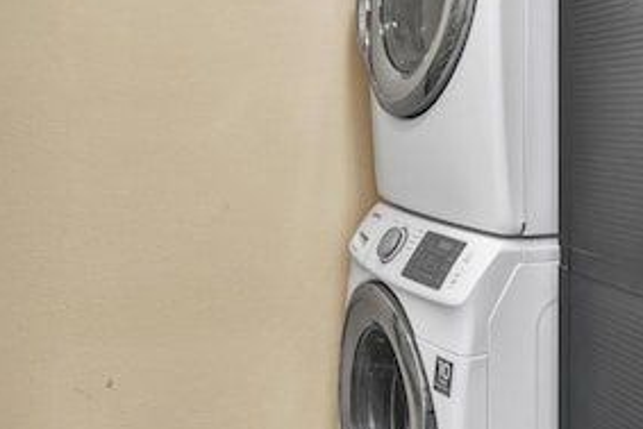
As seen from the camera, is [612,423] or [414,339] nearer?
[612,423]

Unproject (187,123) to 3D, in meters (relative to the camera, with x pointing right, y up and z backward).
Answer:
(-0.35, 0.25, -1.90)

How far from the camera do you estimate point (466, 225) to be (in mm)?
1348

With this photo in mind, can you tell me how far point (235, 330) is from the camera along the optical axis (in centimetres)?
195

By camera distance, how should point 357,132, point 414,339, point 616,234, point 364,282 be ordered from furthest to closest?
point 357,132, point 364,282, point 414,339, point 616,234

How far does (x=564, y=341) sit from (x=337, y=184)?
0.91 m

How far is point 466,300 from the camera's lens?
120cm

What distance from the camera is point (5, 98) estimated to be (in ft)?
5.87

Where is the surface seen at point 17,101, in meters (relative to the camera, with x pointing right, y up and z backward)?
(-0.74, 0.28, -1.79)

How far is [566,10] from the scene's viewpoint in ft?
3.98

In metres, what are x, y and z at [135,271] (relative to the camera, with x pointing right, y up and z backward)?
(-0.48, -0.15, -1.89)

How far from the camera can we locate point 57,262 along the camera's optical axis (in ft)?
6.03

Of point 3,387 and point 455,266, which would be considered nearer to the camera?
point 455,266

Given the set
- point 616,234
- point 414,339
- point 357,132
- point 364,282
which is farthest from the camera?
point 357,132

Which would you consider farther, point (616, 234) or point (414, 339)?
point (414, 339)

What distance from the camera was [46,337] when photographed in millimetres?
1836

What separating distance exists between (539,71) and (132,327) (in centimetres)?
124

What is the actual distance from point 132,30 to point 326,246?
2.54 feet

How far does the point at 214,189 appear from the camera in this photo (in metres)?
1.93

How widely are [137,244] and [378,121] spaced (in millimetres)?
712

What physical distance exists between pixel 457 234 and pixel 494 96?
0.29 metres

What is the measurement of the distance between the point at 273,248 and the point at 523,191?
903mm

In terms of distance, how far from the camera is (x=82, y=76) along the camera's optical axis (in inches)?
72.0
